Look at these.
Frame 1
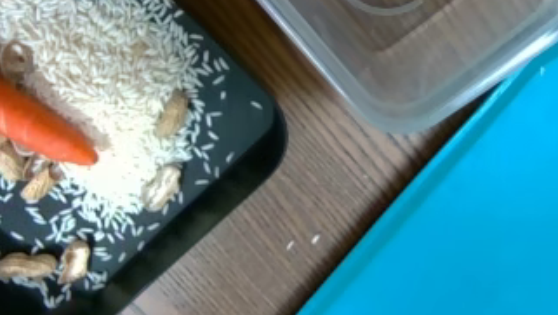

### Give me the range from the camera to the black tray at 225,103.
27.9 cm.

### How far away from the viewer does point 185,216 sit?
29.9 cm.

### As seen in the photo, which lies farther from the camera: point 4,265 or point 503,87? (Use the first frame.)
Point 4,265.

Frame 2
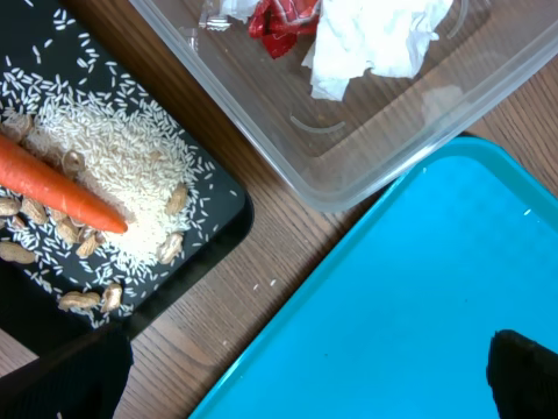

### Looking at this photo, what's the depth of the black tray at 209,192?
27.8 cm.

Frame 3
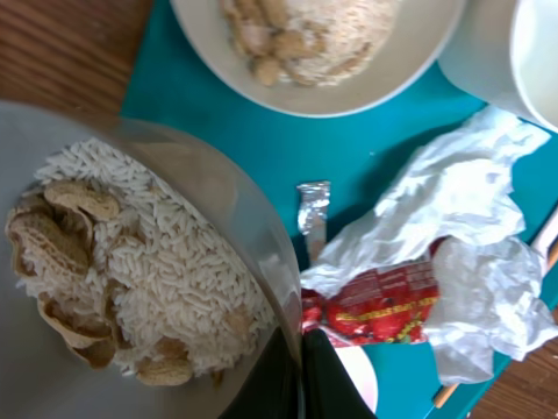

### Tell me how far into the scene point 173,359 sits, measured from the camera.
12.9 cm.

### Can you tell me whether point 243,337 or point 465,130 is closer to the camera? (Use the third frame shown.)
Point 243,337.

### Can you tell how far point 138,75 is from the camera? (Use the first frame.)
27.3 cm.

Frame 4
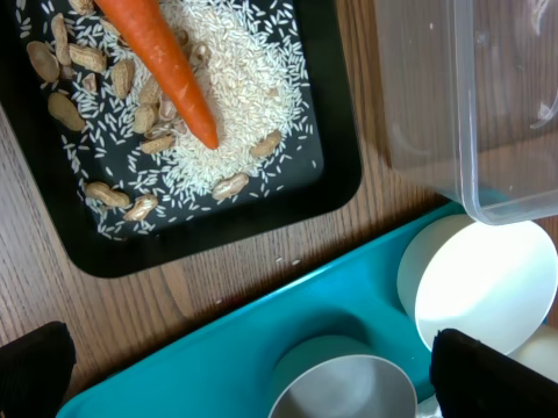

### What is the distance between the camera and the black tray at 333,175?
26.9 cm.

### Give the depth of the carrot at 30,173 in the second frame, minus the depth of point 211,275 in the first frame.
-6.3 cm.

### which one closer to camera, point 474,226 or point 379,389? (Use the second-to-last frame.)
Point 474,226.

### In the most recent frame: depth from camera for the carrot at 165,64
20.4 cm.

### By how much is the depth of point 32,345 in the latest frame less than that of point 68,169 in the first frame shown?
21.7 cm.

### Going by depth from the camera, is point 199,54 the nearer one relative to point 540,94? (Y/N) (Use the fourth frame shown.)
Y.

